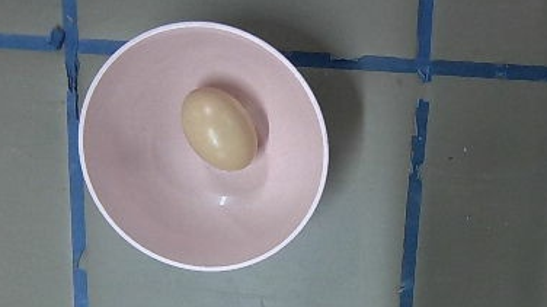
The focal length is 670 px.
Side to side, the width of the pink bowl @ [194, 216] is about 14.5 cm.
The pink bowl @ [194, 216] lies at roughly 44.6 cm from the camera.
